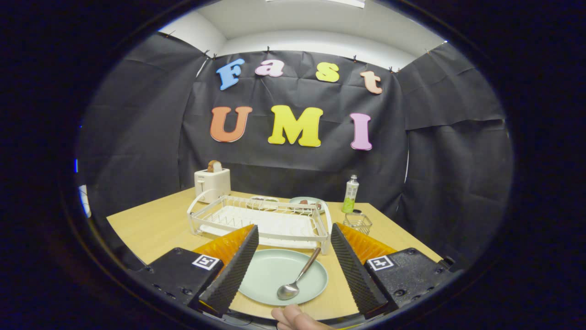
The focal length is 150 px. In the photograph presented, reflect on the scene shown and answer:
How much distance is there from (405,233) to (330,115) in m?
0.896

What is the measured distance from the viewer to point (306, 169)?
0.931 m

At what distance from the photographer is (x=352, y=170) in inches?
36.89

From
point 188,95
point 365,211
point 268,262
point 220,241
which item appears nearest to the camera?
point 220,241

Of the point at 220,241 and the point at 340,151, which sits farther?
the point at 340,151

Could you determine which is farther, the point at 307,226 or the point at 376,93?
the point at 376,93

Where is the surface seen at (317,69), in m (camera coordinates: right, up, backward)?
(0.154, 0.880, -0.881)

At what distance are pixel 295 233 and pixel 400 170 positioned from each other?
95.2cm

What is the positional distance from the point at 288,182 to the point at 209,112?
82.0 centimetres

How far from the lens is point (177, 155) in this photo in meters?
0.840

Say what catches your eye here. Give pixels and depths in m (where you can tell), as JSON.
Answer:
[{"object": "metal spoon", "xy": [297, 278], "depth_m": 0.219}, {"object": "green bottle", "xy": [350, 195], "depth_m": 0.664}, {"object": "white dish rack", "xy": [256, 220], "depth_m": 0.493}, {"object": "small wire basket", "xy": [358, 222]}, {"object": "pale green plate", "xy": [270, 275], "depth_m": 0.224}, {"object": "white toaster", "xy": [212, 183], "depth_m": 0.562}]

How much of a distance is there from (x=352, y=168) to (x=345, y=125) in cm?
33.6

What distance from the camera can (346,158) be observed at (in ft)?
3.054

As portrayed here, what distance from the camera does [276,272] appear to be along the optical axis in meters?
0.239

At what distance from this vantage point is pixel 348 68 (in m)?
0.885

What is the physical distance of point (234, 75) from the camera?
2.791 ft

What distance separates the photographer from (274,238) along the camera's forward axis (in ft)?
1.076

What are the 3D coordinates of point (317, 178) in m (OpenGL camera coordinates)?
(0.133, -0.069, -0.936)
